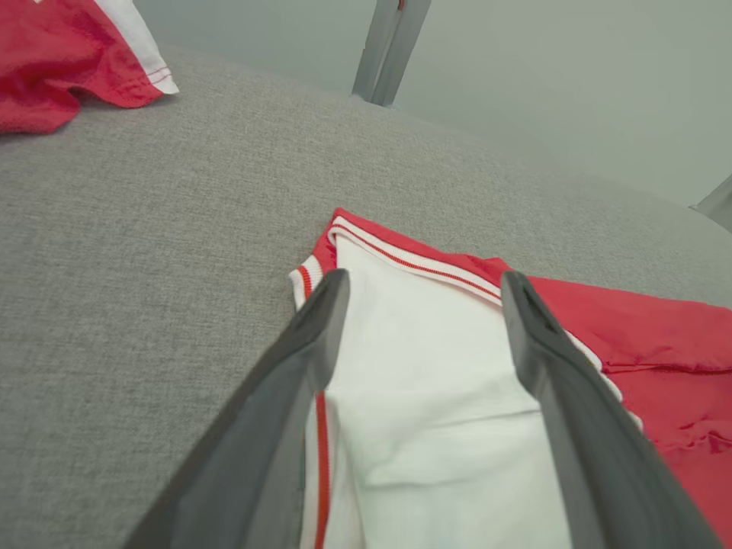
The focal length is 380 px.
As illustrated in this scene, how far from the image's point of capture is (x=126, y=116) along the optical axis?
225 mm

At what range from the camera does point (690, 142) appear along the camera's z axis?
0.784 metres

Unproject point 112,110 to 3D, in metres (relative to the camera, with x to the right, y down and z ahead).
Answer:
(-0.145, -0.095, 0.225)

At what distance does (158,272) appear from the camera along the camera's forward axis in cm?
16.7

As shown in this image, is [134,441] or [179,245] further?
[179,245]

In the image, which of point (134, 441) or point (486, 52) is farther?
point (486, 52)

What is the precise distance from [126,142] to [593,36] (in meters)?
0.743

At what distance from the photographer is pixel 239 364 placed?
0.503 ft

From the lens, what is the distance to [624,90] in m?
0.674

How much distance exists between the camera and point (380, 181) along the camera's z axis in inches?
10.10

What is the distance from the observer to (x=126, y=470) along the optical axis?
125 mm

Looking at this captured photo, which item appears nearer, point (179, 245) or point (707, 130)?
point (179, 245)

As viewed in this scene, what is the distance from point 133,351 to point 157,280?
0.105 feet

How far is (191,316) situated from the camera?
0.524 feet

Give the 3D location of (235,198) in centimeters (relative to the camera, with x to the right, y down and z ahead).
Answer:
(-6.8, -4.1, 20.7)

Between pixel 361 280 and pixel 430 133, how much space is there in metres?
0.225

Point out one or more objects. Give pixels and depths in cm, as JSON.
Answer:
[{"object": "metal post", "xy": [386, 45], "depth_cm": 59.5}, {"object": "red garment", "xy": [689, 343], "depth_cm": 22.2}]

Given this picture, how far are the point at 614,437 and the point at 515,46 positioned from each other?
72.4cm
